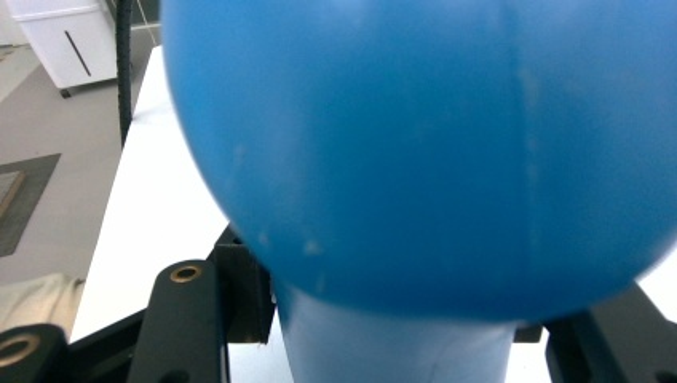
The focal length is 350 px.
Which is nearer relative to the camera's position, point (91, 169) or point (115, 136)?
point (91, 169)

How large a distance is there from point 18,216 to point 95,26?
117.9 centimetres

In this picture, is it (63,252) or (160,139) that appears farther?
(63,252)

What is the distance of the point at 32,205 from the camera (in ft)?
4.472

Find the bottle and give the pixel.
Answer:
(415, 144)

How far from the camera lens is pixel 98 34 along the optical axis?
75.97 inches

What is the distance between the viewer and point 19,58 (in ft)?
8.618

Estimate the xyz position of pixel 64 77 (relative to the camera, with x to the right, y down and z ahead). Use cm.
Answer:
(-155.9, -64.9, 196.0)

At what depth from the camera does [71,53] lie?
1.925 meters

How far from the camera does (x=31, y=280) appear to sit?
0.352 m

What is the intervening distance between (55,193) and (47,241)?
302 millimetres

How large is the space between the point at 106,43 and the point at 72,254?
139.8cm

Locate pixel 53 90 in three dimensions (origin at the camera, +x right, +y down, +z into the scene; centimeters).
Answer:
(-181.8, -64.5, 219.6)

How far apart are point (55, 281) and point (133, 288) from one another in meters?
0.233

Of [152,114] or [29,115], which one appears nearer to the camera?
[152,114]

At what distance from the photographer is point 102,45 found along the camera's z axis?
1956 millimetres

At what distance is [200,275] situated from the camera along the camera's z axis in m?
0.077

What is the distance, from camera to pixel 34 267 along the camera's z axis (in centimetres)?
111.8
